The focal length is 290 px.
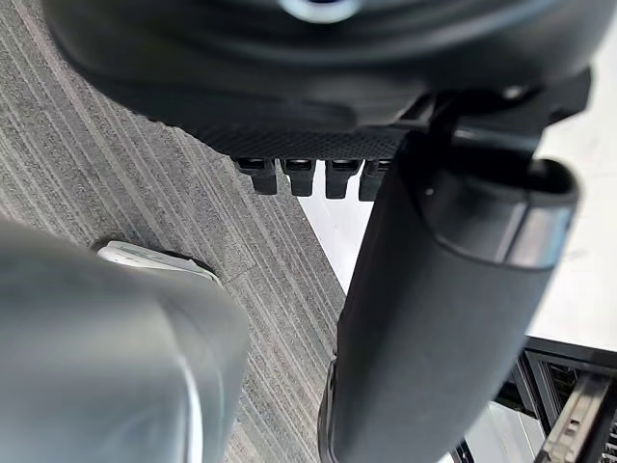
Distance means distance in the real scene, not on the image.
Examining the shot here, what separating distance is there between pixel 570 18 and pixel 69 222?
0.59 meters

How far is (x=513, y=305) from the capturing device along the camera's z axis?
42mm

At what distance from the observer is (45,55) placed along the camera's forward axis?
0.43m

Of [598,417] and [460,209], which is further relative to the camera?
[598,417]

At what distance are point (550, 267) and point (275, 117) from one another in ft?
0.17

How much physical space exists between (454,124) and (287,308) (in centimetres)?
59.7

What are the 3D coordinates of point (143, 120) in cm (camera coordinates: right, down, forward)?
(-31.3, -21.6, 49.6)

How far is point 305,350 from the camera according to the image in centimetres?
62.7

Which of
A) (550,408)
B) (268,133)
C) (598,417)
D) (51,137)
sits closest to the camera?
(268,133)

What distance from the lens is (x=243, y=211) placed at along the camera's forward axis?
22.58 inches

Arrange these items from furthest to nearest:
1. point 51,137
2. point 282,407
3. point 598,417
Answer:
1. point 282,407
2. point 51,137
3. point 598,417

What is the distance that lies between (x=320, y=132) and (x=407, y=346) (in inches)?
1.83

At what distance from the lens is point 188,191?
1.728ft

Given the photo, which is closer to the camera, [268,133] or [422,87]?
[422,87]

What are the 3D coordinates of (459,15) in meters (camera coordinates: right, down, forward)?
(0.017, -0.030, 0.037)

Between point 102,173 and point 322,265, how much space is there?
43.9 centimetres

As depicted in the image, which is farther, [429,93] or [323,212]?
[323,212]

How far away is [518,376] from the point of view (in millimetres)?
398

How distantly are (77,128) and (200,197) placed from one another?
206 millimetres

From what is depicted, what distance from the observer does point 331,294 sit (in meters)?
0.66

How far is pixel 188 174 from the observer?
528mm

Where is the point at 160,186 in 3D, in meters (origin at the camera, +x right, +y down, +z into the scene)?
(-0.288, -0.103, 0.506)

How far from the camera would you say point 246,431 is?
1.834 feet
